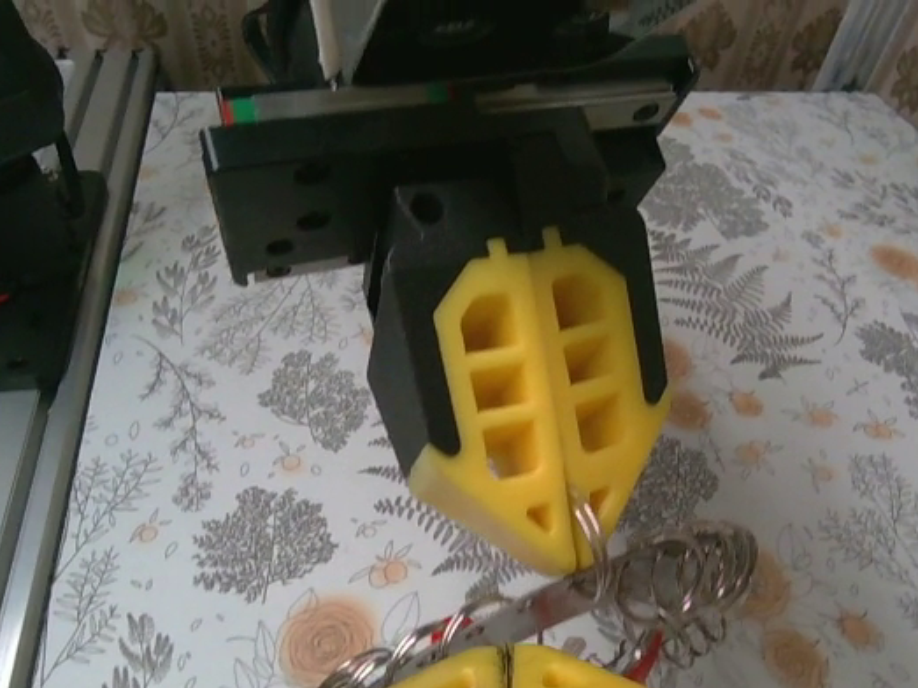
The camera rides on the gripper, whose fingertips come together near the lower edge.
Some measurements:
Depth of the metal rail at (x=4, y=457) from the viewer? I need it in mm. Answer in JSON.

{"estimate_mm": 330}

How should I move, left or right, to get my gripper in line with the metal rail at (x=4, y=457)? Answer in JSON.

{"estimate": "left"}

